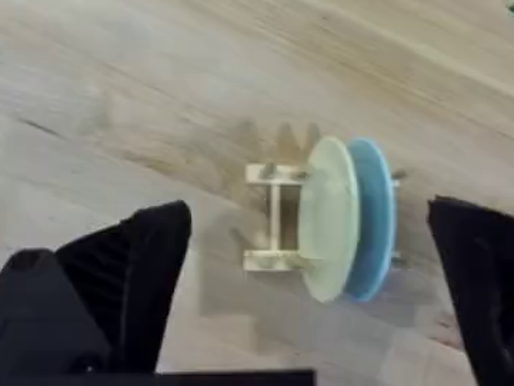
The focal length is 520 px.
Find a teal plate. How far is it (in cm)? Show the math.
Location: (370, 218)
Endpoints: (370, 298), (372, 142)
Apparent size = √((372 - 370)² + (298 - 142)²) = 156 px
Real size ≈ 10.2 cm
Depth = focal length · real size / apparent size = 520 · 10.2 / 156 = 34.0 cm
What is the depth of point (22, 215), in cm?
39.5
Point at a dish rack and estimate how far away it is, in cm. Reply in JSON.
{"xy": [277, 223], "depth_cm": 41.7}
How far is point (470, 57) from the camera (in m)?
0.47
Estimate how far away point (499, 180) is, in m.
0.46
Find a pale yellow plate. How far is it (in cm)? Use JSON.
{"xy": [330, 218], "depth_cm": 35.6}
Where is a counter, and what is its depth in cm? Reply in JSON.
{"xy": [13, 69], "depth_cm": 40.5}
